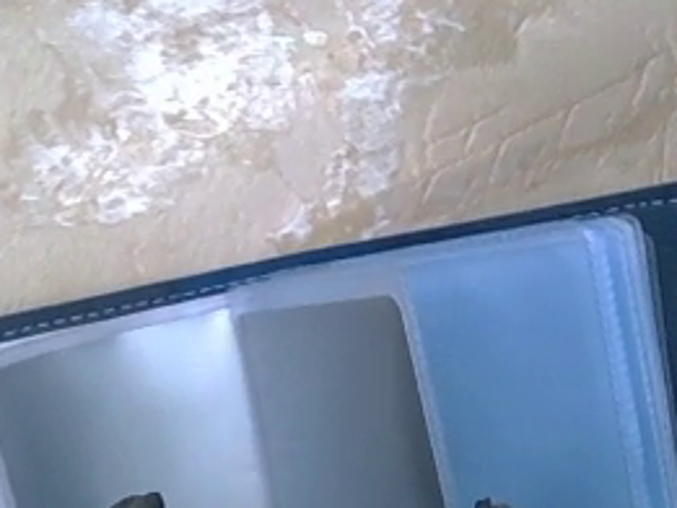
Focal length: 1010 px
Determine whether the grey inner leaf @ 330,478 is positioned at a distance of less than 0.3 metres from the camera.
Yes
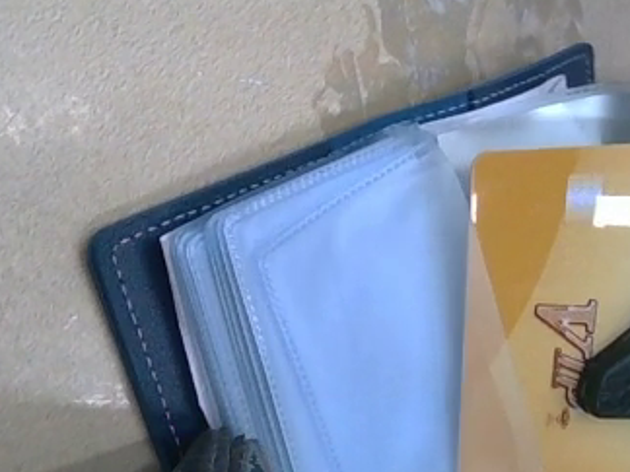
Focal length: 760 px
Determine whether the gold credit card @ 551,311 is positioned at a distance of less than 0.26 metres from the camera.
Yes
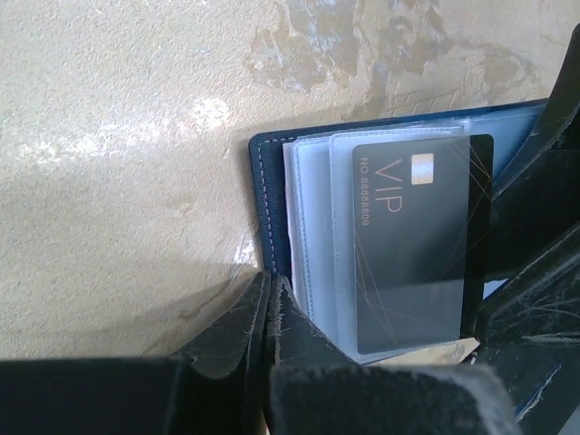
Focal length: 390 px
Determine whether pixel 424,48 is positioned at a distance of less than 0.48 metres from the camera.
Yes
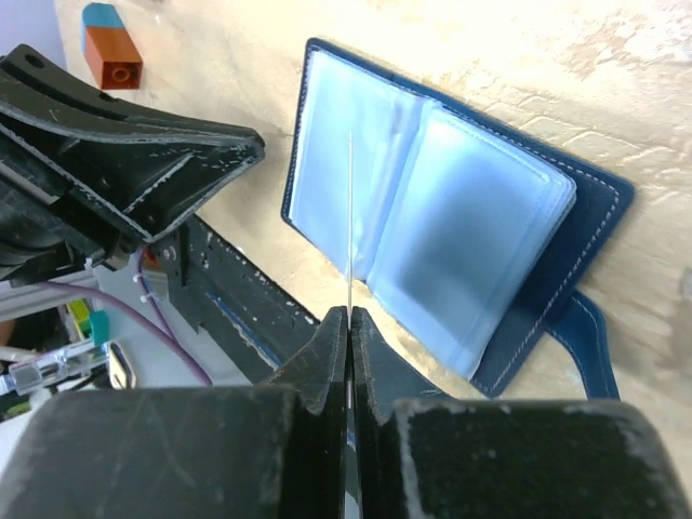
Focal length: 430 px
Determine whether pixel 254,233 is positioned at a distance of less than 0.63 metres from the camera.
Yes
